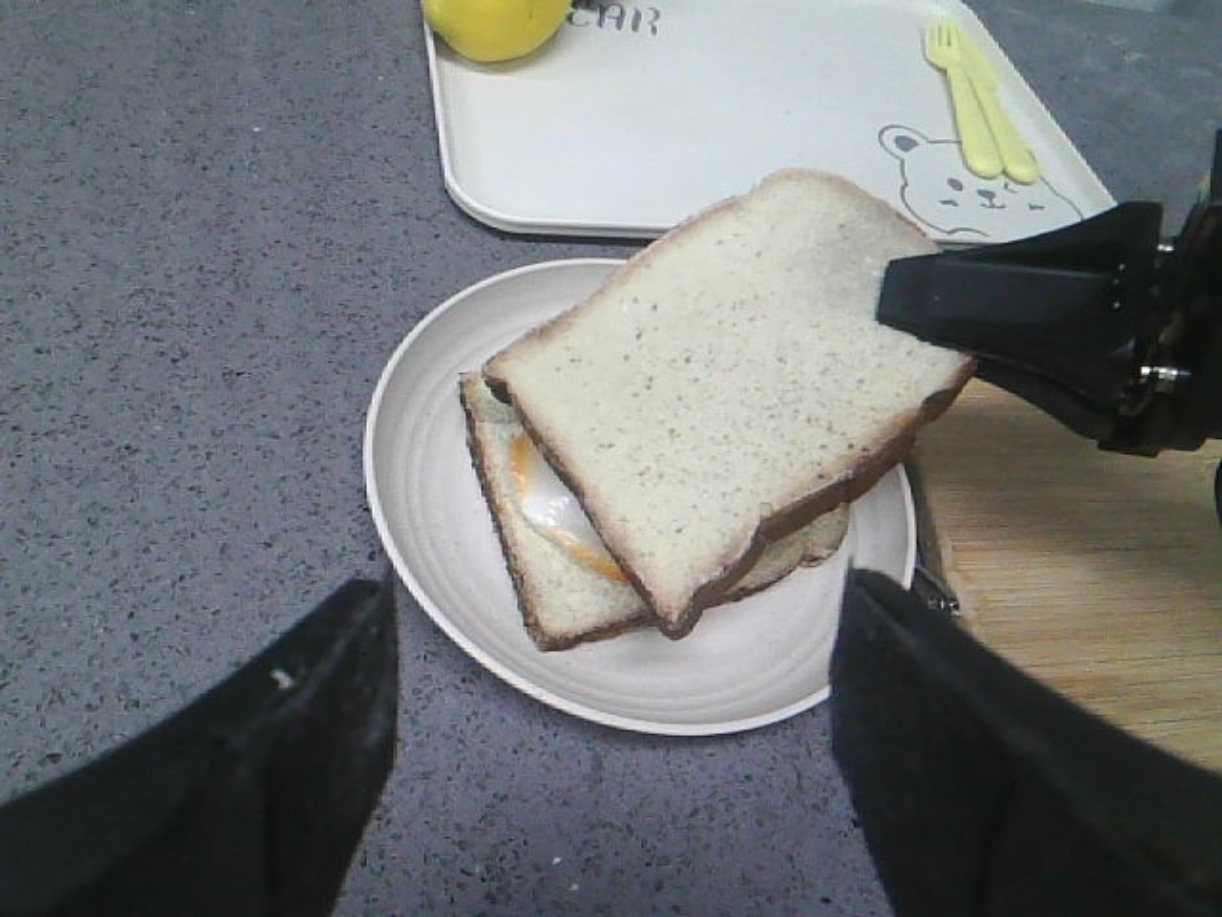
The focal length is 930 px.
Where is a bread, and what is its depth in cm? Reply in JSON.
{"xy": [722, 396], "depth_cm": 29.4}
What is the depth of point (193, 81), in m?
0.440
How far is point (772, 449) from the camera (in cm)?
28.3
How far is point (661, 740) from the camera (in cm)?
29.7
